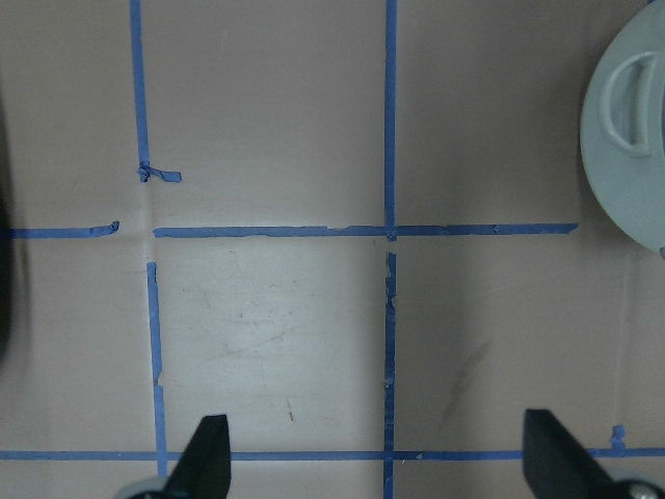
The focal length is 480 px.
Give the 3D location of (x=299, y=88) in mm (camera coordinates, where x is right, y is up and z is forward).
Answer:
(-35, 150, 450)

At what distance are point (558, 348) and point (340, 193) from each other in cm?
27.0

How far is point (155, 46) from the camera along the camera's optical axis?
0.445 meters

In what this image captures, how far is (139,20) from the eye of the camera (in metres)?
0.442

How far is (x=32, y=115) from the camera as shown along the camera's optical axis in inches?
17.85

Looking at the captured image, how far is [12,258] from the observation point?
1.548ft

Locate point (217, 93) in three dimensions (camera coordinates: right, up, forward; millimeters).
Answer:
(-112, 146, 451)

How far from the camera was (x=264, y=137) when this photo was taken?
1.498ft

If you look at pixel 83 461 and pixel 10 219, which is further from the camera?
pixel 83 461

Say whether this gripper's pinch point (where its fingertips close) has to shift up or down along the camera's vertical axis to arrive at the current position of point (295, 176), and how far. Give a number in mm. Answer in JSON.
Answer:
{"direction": "up", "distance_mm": 128}

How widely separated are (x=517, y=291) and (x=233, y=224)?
28.9 cm

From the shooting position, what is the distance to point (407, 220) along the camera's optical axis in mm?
468

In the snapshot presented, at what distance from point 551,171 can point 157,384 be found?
1.457ft

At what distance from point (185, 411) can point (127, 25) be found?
379mm

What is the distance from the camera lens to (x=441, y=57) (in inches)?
17.61

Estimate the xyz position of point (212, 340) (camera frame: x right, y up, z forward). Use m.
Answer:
(-0.125, -0.092, 0.484)

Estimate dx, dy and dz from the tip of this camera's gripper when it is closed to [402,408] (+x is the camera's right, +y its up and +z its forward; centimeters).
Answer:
(5.5, -10.5, 33.3)

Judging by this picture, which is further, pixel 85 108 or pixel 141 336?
pixel 141 336

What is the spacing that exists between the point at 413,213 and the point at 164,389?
0.307 metres

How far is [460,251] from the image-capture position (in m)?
0.472

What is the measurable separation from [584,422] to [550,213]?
0.222 meters

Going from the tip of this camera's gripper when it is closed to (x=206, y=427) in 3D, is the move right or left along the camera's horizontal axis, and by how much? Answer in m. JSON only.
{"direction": "left", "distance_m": 0.049}

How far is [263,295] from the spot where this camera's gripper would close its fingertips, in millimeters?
329

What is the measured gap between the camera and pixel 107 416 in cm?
49.4
